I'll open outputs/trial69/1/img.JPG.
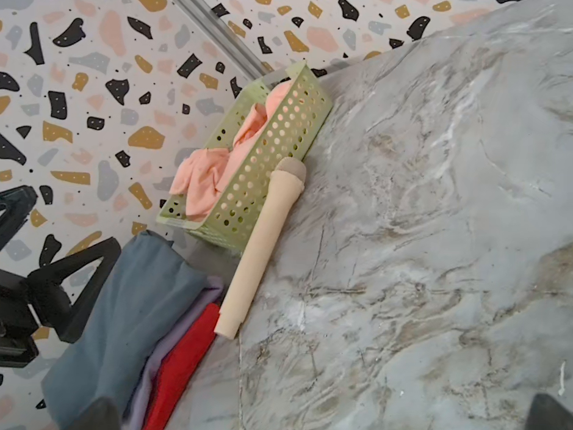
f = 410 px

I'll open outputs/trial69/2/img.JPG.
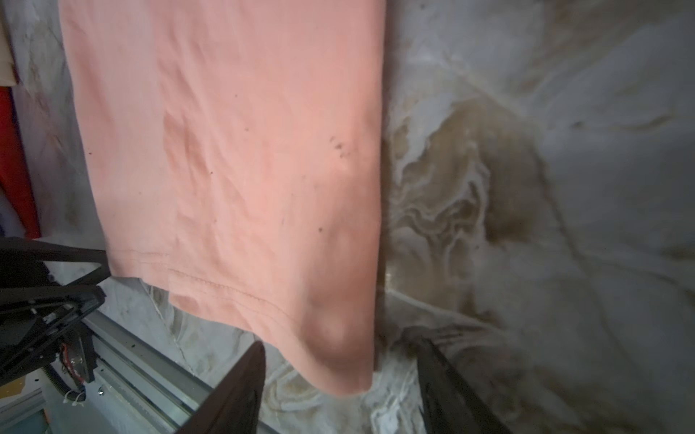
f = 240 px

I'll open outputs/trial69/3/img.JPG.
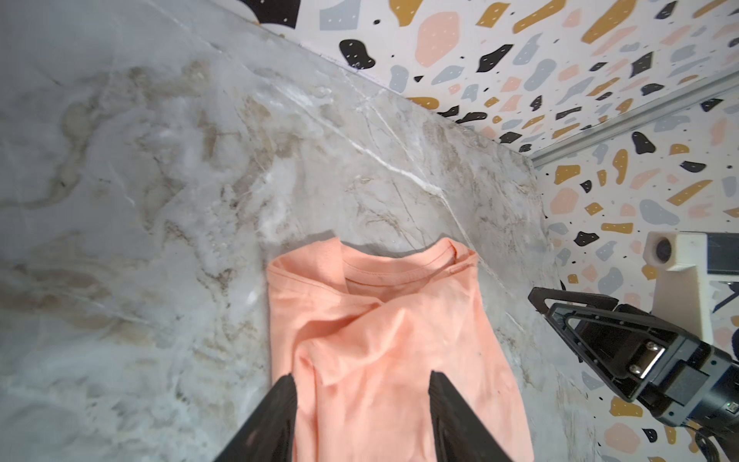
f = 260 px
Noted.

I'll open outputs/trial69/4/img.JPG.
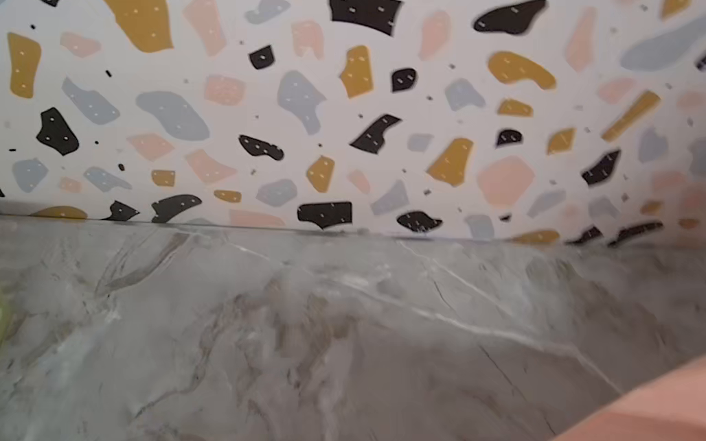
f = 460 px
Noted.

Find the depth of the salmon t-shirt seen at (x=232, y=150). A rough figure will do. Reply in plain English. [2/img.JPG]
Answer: The salmon t-shirt seen at (x=232, y=150) sits 119 millimetres from the camera.
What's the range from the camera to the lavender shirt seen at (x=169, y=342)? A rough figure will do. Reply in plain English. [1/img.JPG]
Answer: Seen from the camera, the lavender shirt seen at (x=169, y=342) lies at a depth of 516 millimetres.
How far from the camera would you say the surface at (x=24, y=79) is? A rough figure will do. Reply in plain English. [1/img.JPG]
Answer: Seen from the camera, the surface at (x=24, y=79) lies at a depth of 678 millimetres.
